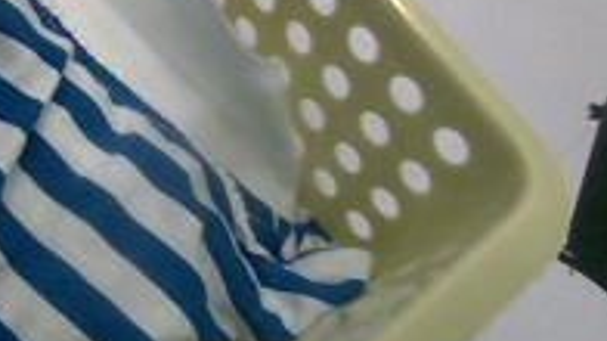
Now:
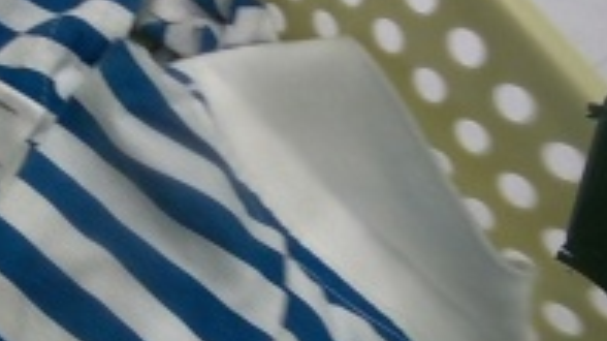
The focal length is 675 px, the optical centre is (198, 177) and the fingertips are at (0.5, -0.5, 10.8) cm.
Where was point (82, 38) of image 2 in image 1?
out of view
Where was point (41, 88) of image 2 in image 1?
out of view
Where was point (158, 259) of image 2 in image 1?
out of view
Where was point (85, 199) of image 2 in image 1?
out of view
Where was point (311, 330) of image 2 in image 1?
[87, 113]
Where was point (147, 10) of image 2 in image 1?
out of view
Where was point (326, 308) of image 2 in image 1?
[109, 106]
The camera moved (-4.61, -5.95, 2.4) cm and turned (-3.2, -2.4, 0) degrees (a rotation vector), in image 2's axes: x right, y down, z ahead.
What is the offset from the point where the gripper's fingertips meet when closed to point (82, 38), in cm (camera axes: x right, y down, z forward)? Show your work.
Match in image 1: out of view, so can't triangulate
Estimated depth ≈ 17.7 cm
Right of the camera = (x - centre x) * depth / focal length = (82 - 198) * 17.7 / 675 = -3.0 cm
Down from the camera = (y - centre y) * depth / focal length = (38 - 177) * 17.7 / 675 = -3.6 cm
Offset = (right, down, depth) - fingertips = (-3.0, -3.6, 17.7) - (0.5, -0.5, 10.8) = (-3.5, -3.1, 6.9) cm
Is that point where the fingertips would close? no
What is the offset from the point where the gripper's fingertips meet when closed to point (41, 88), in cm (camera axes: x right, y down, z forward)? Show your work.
Match in image 1: out of view, so can't triangulate
Estimated depth ≈ 17.1 cm
Right of the camera = (x - centre x) * depth / focal length = (41 - 198) * 17.1 / 675 = -4.0 cm
Down from the camera = (y - centre y) * depth / focal length = (88 - 177) * 17.1 / 675 = -2.3 cm
Offset = (right, down, depth) - fingertips = (-4.0, -2.3, 17.1) - (0.5, -0.5, 10.8) = (-4.5, -1.8, 6.3) cm
Is that point where the fingertips would close? no
